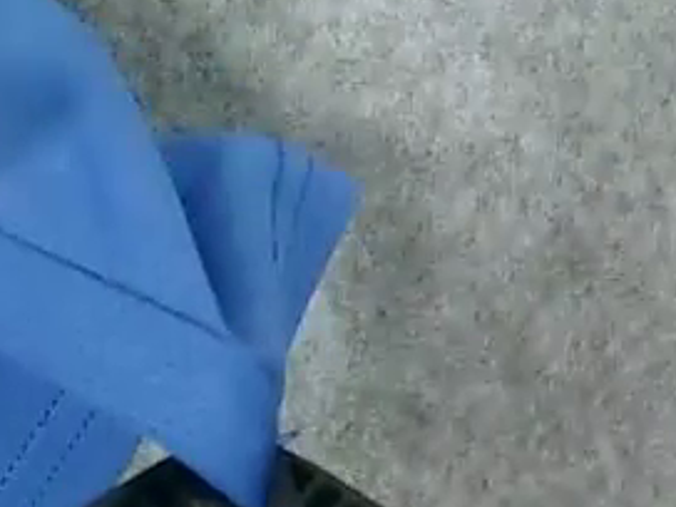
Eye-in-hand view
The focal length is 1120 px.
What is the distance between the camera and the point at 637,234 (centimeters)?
24.3 cm, roughly.
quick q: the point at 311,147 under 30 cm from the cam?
Yes.
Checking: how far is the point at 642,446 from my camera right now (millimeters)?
Approximately 248 mm.
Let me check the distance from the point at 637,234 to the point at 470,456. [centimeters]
Just about 6.0 cm.
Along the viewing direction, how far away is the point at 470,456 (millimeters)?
The camera is 235 mm from the point at 470,456.
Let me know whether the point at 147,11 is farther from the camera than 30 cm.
No.
